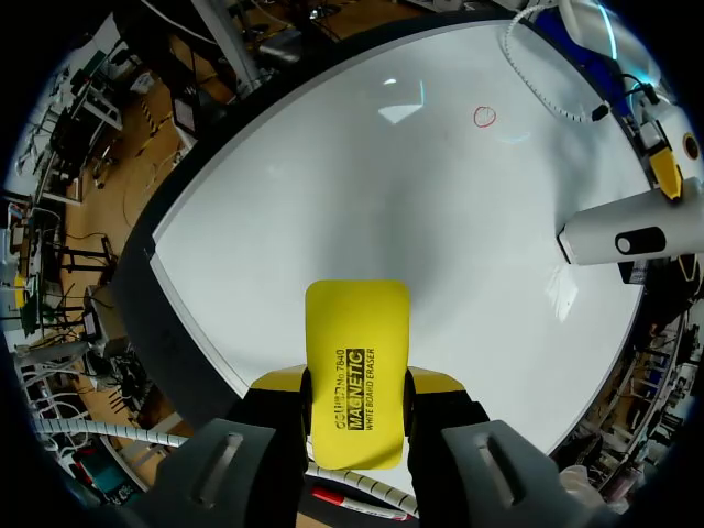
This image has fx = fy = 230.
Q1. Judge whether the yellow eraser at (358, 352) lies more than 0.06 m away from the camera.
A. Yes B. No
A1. A

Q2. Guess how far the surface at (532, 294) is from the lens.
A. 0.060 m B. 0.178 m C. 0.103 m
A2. B

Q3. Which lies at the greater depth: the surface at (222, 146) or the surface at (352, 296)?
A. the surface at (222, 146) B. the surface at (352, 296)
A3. A

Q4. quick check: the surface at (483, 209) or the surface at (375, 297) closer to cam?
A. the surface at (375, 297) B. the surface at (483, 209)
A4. A

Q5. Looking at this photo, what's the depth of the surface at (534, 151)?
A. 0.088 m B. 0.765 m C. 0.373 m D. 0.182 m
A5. D

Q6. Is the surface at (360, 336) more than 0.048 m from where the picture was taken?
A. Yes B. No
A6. A

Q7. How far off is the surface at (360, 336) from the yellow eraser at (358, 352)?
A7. 0.007 m

